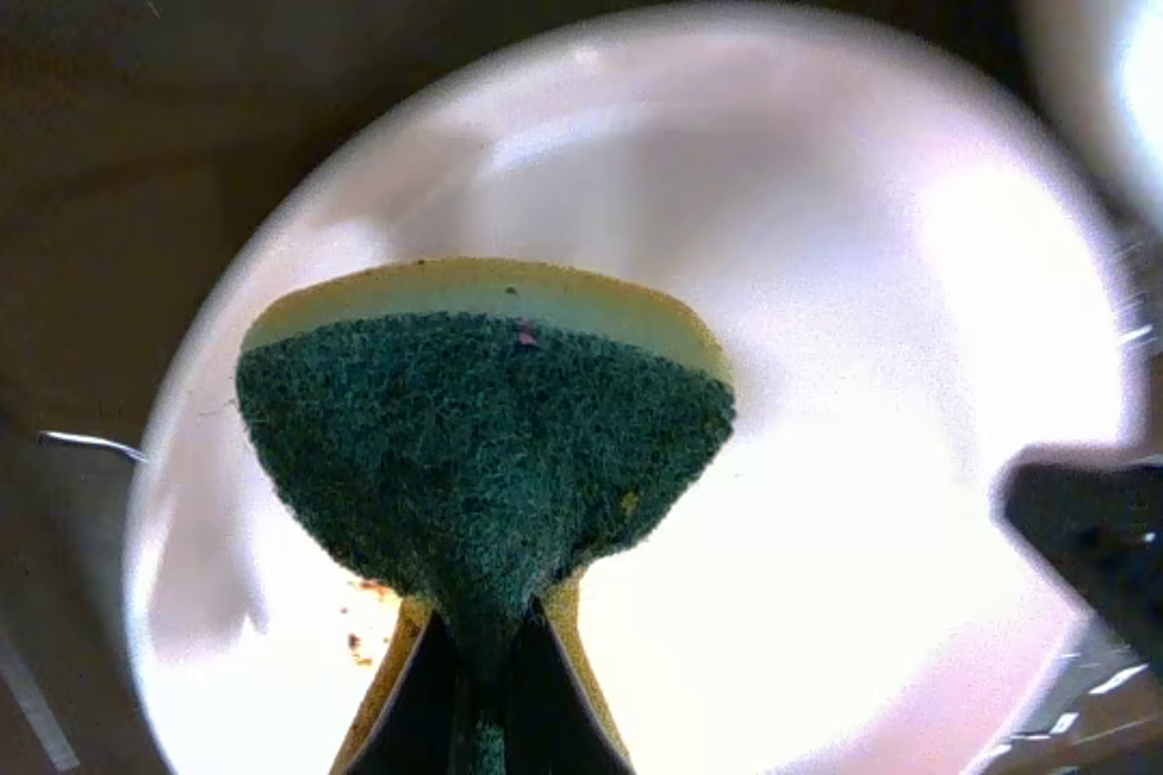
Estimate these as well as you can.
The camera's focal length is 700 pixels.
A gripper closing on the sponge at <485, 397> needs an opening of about five centimetres.
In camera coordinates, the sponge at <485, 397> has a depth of eight centimetres.
